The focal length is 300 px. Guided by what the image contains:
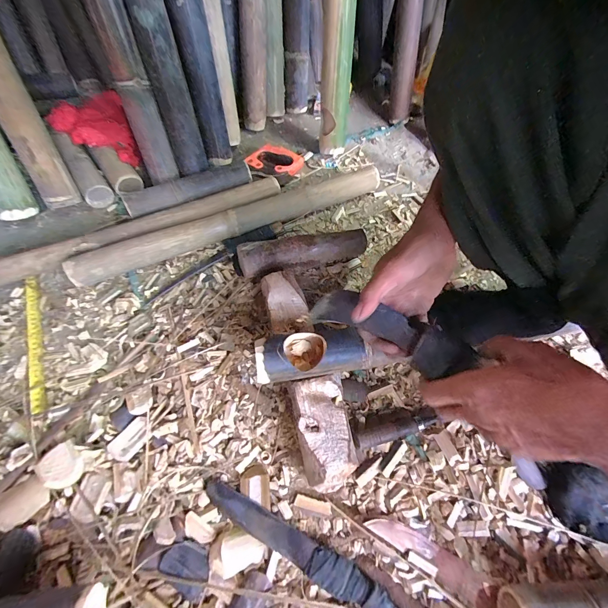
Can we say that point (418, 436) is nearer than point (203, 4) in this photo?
Yes

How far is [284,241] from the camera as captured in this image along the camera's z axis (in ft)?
1.838

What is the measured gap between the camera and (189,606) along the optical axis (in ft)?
1.136

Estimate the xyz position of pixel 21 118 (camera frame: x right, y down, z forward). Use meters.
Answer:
(-0.498, -0.326, 0.527)

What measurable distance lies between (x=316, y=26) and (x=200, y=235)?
28.62 inches

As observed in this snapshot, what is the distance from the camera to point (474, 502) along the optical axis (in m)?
0.412

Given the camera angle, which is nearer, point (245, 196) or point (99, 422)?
point (99, 422)

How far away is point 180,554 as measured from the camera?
1.192 feet

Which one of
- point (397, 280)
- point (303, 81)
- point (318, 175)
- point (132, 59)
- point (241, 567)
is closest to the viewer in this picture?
point (397, 280)

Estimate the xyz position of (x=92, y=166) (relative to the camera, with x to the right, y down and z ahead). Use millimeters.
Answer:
(-450, -293, 638)

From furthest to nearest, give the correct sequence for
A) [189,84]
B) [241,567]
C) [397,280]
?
[189,84]
[241,567]
[397,280]

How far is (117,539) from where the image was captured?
369 millimetres

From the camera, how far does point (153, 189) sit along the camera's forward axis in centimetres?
60.4

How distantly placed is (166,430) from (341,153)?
0.733 m

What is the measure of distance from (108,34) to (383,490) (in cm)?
95.0

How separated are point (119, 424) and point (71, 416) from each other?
0.069m

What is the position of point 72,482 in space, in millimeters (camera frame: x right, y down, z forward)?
(-304, 234, 393)

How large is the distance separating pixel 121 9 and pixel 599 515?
1.057 metres

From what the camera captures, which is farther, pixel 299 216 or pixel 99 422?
pixel 299 216

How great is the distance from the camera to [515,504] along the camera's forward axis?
1.363ft

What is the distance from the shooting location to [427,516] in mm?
408

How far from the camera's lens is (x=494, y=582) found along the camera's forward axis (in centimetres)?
37.4

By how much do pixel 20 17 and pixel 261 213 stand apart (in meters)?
0.735
